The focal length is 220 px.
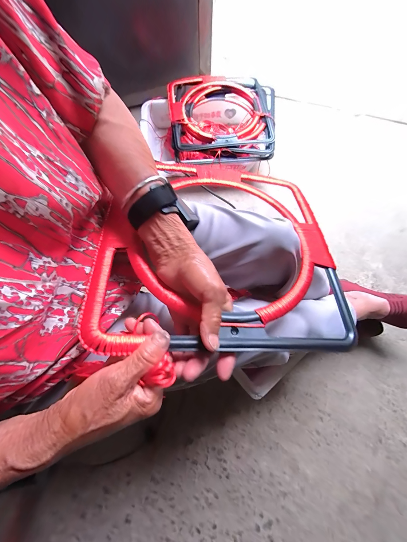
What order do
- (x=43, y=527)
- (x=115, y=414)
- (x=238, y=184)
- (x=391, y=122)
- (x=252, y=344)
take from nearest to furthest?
(x=115, y=414)
(x=252, y=344)
(x=238, y=184)
(x=43, y=527)
(x=391, y=122)

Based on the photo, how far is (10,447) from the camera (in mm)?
179

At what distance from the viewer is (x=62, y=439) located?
0.582ft

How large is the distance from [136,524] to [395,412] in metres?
0.71

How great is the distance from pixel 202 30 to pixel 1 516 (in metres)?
1.57

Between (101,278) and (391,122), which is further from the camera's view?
(391,122)

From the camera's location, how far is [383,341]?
63.7 cm

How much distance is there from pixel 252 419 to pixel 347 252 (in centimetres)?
59.7

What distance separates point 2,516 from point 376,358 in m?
1.02

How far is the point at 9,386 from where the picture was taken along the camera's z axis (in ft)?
0.65

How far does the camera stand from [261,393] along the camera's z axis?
1.544 ft

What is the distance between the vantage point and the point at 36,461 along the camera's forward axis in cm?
17.3

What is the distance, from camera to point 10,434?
0.622 ft

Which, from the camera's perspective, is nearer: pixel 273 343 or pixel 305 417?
pixel 273 343

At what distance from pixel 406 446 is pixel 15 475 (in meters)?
0.82

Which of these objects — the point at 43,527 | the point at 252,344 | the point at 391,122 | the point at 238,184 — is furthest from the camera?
the point at 391,122

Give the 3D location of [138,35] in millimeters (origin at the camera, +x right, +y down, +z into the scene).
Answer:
(-273, -994, 938)

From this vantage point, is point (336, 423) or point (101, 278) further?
point (336, 423)

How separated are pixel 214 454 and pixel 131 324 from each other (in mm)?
535

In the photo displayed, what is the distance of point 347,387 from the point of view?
0.61 meters

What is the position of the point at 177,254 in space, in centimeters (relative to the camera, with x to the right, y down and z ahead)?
(-2.9, -1.9, 24.7)

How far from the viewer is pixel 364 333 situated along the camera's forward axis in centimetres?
62.6

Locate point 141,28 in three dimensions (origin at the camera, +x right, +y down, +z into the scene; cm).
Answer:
(-25.7, -100.5, 91.8)
